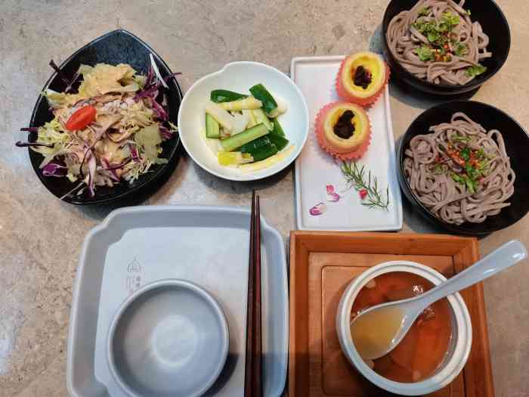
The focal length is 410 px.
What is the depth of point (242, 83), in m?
0.437
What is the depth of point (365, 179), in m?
0.463
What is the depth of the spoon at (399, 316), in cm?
35.9
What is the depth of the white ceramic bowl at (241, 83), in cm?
46.1
